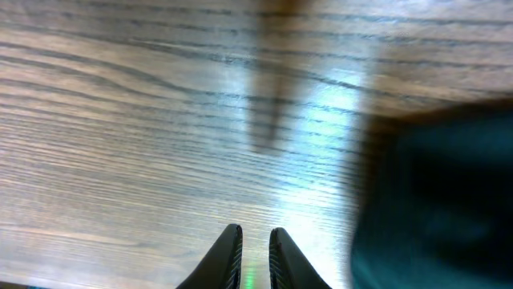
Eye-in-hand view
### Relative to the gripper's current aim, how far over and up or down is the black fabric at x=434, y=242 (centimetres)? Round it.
right 8 cm / down 1 cm

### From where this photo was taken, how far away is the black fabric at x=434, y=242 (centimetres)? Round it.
approximately 11 cm

